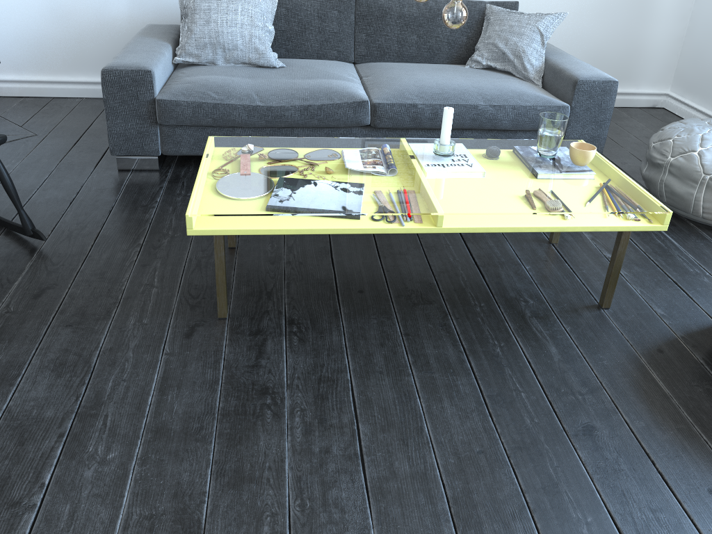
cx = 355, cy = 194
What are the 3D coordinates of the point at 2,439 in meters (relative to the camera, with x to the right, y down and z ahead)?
(-0.83, 0.57, 1.43)

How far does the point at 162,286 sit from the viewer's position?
2015 millimetres

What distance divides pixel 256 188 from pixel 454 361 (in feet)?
32.8

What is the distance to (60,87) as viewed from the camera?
147 inches

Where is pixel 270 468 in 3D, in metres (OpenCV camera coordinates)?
(-0.19, 0.62, 1.39)

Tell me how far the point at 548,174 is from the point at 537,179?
22 centimetres

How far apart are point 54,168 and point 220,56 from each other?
0.95 m

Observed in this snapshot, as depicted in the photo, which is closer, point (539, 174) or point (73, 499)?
point (73, 499)

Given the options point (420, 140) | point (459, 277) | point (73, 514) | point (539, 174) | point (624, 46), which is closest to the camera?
point (73, 514)

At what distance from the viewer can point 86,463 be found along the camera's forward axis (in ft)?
4.53

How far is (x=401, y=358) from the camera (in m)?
1.76

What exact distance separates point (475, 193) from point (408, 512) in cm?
1039

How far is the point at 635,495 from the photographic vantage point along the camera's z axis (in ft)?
4.54

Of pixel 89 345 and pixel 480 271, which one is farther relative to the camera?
pixel 480 271

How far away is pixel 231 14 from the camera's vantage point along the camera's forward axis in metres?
3.03

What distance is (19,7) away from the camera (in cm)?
353

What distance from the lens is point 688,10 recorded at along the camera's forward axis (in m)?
3.99

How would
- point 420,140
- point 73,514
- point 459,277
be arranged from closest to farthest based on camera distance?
point 73,514 < point 459,277 < point 420,140

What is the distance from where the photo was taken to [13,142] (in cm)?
307

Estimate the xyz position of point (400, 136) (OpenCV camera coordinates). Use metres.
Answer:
(0.21, -0.27, 2.89)

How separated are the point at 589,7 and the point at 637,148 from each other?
3.38 ft

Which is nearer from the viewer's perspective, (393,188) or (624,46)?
(624,46)

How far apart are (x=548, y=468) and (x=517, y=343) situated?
46cm
